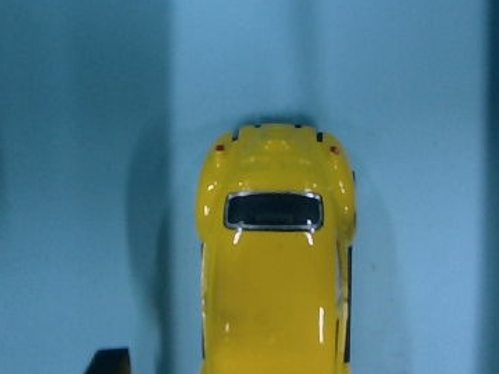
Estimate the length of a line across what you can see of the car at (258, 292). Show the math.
Real size ≈ 4.1 cm
Opposite edges: (202, 292), (349, 292)
Size in the image = 349 - 202 = 147 px
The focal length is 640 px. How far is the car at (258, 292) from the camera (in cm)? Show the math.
Distance from the camera = focal length · real size / size in the image = 640 · 4.1 / 147 = 17.9 cm
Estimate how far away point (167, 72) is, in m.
0.199
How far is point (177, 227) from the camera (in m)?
0.205
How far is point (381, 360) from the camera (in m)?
0.210
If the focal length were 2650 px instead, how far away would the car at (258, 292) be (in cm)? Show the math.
Distance from the camera = focal length · real size / size in the image = 2650 · 4.1 / 147 = 73.9 cm
